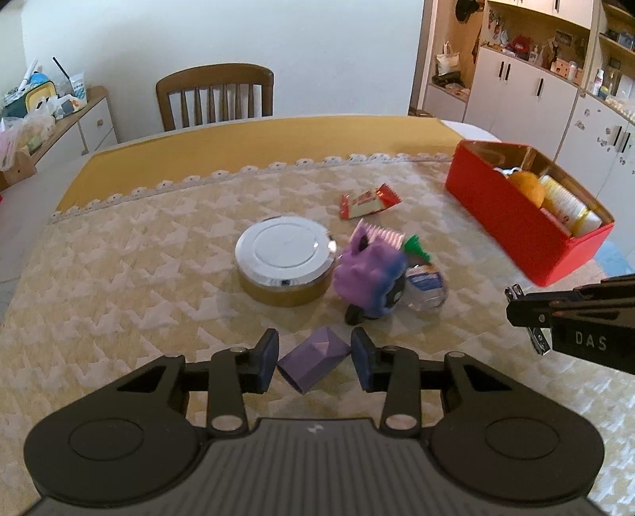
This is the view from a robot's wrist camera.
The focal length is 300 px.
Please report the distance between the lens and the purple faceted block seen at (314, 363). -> 12.8 cm
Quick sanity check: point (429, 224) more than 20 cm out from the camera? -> yes
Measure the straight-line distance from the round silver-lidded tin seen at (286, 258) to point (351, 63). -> 113.9 cm
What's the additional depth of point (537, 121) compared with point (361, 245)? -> 127.7 cm
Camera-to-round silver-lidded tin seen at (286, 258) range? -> 20.9 cm
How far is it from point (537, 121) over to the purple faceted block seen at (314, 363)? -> 231.5 cm
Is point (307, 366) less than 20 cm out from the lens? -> yes
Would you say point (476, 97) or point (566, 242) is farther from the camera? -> point (476, 97)
